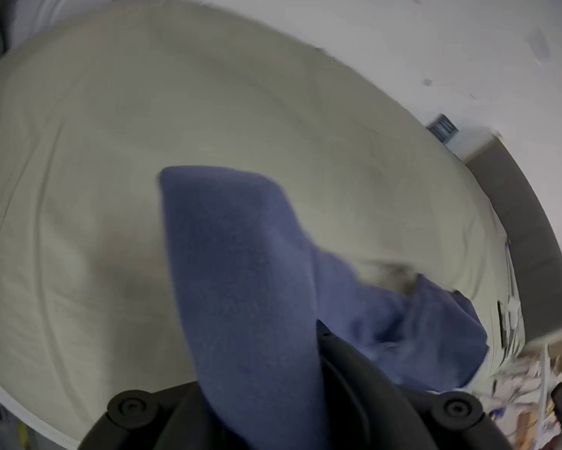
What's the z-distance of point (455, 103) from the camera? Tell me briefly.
Somewhere near 797 mm.
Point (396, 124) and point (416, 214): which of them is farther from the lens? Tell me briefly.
That's point (396, 124).
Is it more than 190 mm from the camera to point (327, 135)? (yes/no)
yes
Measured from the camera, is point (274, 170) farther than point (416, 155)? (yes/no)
no
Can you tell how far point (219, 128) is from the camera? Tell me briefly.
It's about 252 mm away.
